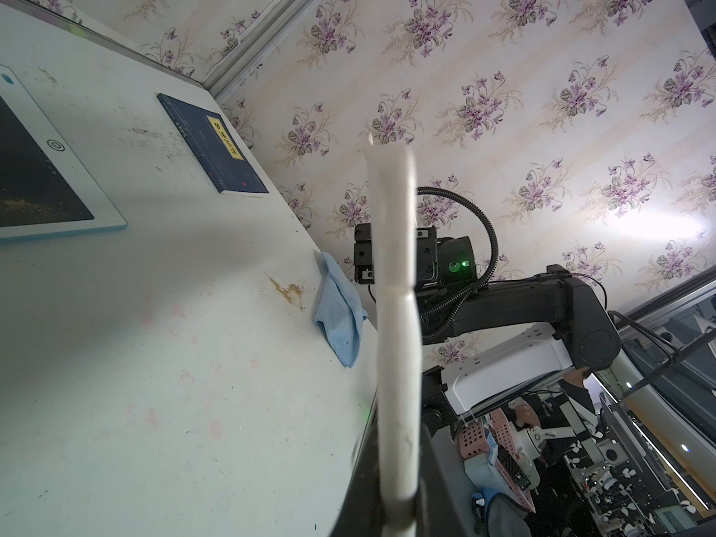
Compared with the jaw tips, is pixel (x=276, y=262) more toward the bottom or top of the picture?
Pixel (x=276, y=262) is nearer the top of the picture than the jaw tips.
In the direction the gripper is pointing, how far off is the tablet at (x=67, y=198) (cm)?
I'd say 23.2 centimeters.
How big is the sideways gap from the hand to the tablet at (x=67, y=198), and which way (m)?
0.327 meters to the left, roughly.
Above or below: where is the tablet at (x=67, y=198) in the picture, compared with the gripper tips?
The tablet at (x=67, y=198) appears above the gripper tips in the picture.
